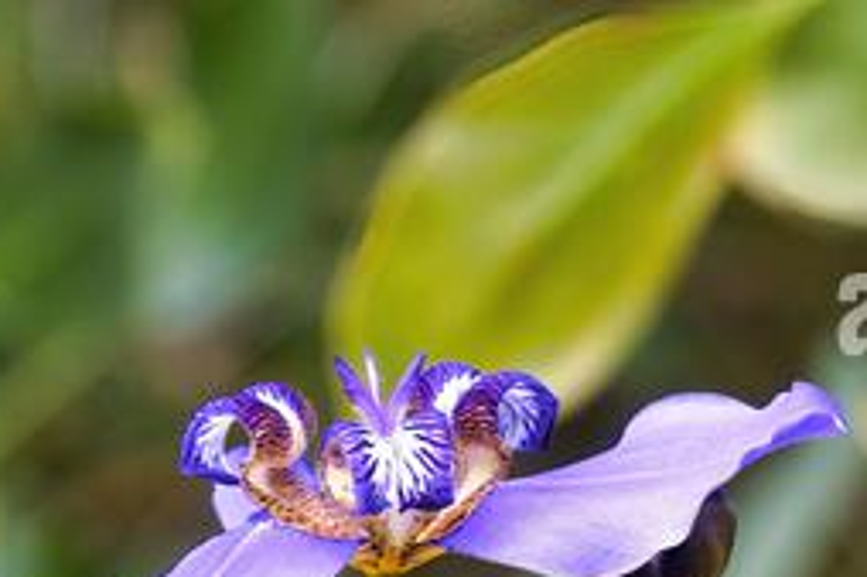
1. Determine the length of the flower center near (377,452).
~3.9 cm
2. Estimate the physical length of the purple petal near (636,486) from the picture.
~4.2 cm
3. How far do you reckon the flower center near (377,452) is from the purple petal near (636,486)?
~3.3 cm
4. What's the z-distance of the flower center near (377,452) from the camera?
~47.4 cm
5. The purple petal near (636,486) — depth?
~45.5 cm
